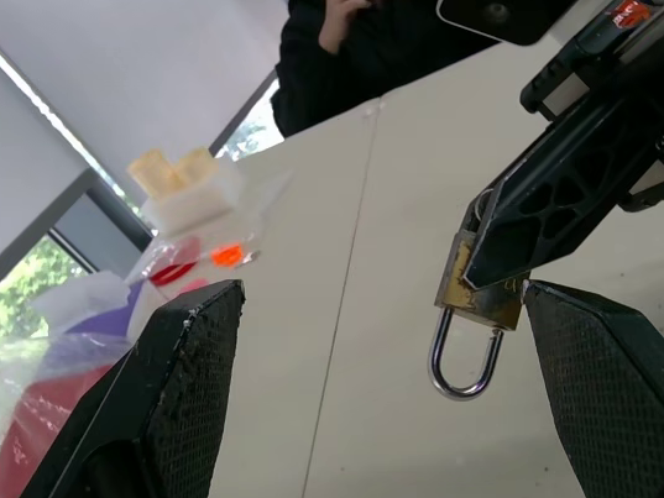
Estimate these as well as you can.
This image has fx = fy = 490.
* **the spot at pixel (597, 461) camera range:** 7 cm
* **the spot at pixel (72, 321) distance from viewpoint:** 39 cm
* **the spot at pixel (194, 294) camera depth:** 9 cm
* **the spot at pixel (158, 261) camera depth:** 69 cm
* **closer to viewer the spot at pixel (177, 413) vs the spot at pixel (315, 27):** the spot at pixel (177, 413)
* **sensor-to-spot at pixel (391, 111) distance:** 69 cm
